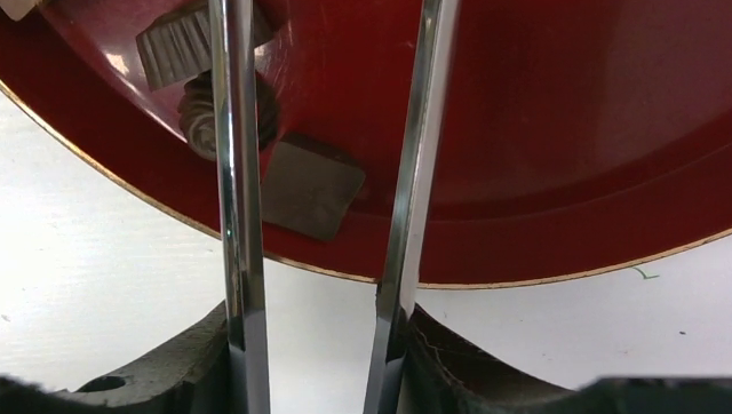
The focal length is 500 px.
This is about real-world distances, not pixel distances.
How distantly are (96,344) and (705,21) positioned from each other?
9.56 inches

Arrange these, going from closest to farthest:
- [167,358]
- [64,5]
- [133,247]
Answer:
[167,358] → [64,5] → [133,247]

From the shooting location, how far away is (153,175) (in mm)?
141

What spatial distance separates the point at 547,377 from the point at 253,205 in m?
0.18

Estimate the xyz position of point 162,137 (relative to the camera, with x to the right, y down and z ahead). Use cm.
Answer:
(-6.3, -2.1, 14.9)

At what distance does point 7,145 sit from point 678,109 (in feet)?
0.70

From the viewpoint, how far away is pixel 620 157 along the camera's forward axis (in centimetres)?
16.3

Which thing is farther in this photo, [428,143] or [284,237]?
[284,237]

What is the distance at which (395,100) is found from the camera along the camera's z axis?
0.497ft

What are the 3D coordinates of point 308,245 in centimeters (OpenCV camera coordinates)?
(-1.8, 1.2, 15.4)

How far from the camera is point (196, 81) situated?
0.14m

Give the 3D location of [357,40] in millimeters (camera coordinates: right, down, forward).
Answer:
(-3, -47, 143)

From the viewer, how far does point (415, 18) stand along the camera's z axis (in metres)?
0.14

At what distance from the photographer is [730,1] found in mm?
143

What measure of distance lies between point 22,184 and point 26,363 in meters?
0.10

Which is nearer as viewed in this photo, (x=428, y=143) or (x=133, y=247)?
(x=428, y=143)

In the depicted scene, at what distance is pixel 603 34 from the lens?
0.476 ft

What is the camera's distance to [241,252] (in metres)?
0.09

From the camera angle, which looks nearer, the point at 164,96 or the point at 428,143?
the point at 428,143

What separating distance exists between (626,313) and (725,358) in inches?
2.07

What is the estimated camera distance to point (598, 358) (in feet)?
0.69

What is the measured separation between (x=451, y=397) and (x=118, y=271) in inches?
6.31

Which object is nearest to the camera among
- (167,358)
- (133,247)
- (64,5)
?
(167,358)
